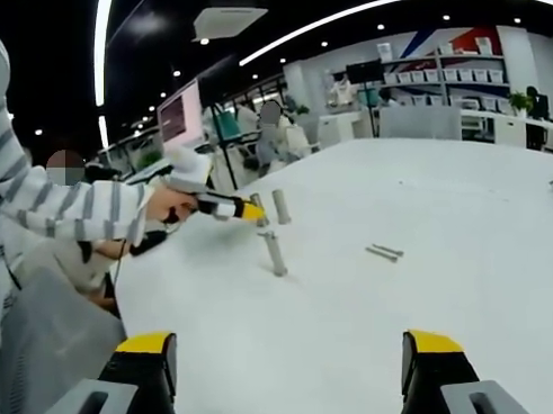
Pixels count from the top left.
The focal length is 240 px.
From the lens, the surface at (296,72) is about 207.8 inches away.
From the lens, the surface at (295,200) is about 21.6 inches away.
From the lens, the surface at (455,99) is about 129.3 inches away.
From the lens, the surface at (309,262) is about 12.6 inches away.
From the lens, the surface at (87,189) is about 12.0 inches away.
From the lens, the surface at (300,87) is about 212.0 inches away.
